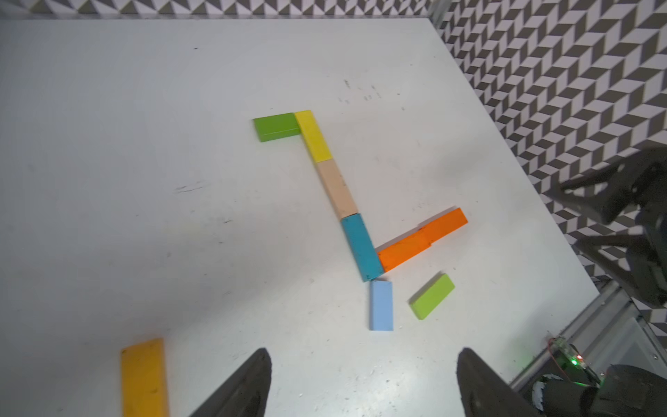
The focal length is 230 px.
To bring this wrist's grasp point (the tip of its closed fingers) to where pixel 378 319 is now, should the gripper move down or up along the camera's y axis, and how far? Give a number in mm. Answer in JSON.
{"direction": "down", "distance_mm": 67}

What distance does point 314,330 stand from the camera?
11.28 inches

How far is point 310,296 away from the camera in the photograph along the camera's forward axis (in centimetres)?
29.8

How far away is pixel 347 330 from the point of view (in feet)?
0.98

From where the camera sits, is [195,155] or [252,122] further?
[252,122]

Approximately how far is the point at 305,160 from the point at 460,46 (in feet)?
1.80

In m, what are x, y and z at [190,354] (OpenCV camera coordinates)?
(-0.171, 0.131, 0.245)

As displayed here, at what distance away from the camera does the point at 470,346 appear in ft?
1.11

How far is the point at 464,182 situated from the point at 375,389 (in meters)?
0.36

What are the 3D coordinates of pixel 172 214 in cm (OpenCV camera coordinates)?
(-21.9, -0.8, 28.3)

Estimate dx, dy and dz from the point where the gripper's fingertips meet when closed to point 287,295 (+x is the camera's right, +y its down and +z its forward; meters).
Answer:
(-0.081, 0.036, 0.195)

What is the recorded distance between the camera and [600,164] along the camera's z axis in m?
0.44

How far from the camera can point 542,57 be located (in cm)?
47.2

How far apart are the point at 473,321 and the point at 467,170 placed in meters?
0.26

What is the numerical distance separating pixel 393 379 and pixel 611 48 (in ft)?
1.99

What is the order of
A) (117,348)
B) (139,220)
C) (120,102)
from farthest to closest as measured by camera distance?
(120,102), (139,220), (117,348)

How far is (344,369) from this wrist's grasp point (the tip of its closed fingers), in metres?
0.22

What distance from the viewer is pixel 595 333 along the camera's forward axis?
0.40m

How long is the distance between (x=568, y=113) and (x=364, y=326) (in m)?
0.55

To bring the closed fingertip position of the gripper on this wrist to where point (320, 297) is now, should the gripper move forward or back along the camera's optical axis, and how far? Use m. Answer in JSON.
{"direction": "forward", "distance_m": 0.206}

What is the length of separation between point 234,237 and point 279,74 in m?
0.28

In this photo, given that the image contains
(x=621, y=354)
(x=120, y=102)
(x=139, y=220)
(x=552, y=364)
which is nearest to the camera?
(x=139, y=220)

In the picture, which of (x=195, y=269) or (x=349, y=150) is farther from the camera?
(x=349, y=150)

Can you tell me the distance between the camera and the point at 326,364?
278 millimetres

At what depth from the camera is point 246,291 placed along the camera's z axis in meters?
0.28

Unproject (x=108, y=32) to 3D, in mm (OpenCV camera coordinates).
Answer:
(-359, -261, 345)

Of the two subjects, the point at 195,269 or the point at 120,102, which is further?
the point at 120,102
